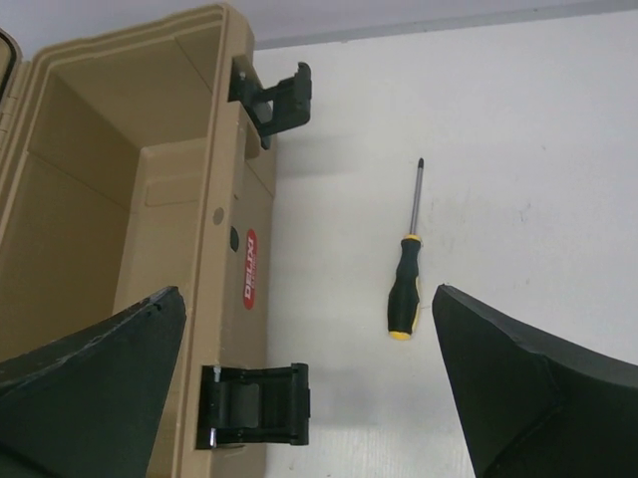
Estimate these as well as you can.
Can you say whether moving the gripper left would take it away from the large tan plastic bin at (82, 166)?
no
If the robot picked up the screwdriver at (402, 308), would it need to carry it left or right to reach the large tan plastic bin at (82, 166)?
left
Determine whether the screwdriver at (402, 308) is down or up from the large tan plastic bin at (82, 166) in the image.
down
